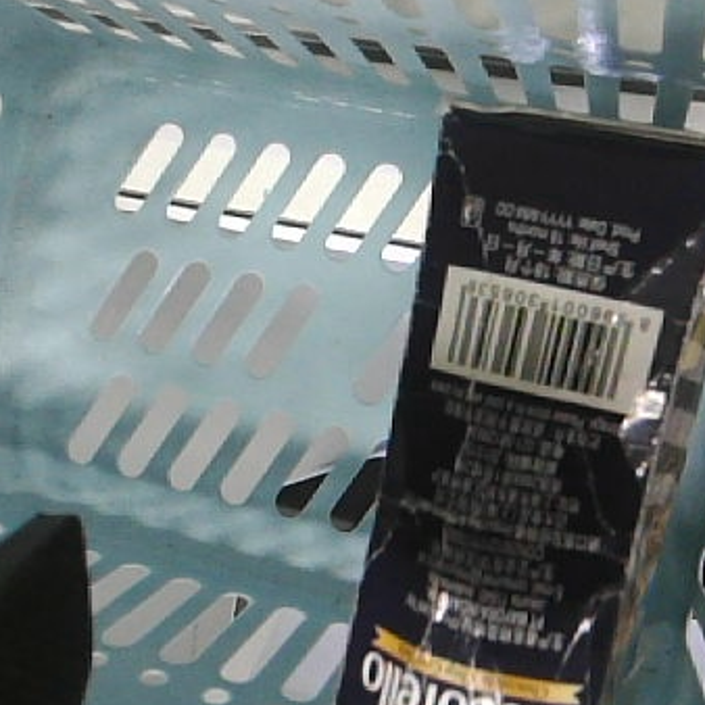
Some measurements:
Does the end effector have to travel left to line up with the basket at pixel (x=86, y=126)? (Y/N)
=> Y
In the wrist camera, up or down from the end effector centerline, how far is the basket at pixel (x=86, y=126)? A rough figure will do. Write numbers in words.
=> fifteen millimetres up
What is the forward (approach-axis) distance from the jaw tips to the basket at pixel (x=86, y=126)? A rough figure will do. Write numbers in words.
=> two hundred twenty-four millimetres
